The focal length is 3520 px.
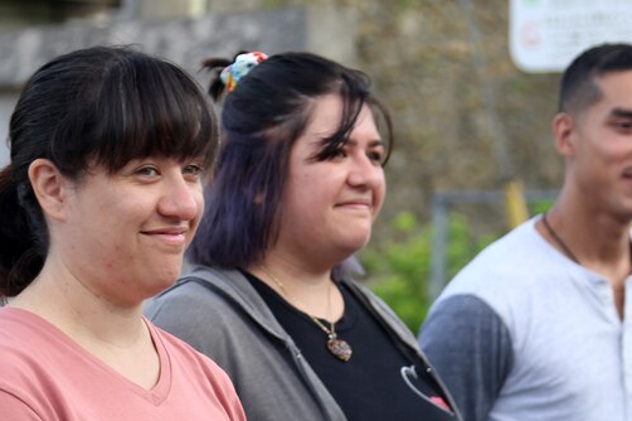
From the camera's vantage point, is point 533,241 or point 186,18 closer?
point 533,241

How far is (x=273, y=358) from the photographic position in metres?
5.63

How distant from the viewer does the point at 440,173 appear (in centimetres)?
3179

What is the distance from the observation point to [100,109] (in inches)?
175

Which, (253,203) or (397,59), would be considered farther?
(397,59)

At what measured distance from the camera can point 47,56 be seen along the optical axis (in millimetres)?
14992

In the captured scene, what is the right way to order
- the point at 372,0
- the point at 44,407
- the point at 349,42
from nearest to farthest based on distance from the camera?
the point at 44,407 < the point at 349,42 < the point at 372,0

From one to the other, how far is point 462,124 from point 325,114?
26458 millimetres

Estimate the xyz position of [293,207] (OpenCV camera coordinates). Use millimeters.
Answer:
(-37, -5, 5975)

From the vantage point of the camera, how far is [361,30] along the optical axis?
30.8 meters

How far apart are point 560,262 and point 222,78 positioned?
41.0 inches

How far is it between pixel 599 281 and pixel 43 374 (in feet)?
10.4

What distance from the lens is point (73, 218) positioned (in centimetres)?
448

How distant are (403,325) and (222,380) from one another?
150cm

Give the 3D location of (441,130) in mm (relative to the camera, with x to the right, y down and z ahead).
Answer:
(1134, -724, 31890)

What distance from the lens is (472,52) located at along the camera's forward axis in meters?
32.8

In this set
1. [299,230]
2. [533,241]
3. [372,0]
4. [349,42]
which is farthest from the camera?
[372,0]

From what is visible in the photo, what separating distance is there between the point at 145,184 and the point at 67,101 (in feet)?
0.47

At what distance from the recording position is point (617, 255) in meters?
7.49

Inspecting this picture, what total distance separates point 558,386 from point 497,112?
2675cm

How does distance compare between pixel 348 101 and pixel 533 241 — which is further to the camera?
pixel 533 241

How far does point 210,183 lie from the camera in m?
6.20

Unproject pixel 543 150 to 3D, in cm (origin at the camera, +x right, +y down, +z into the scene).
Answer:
(228, -60, 3534)
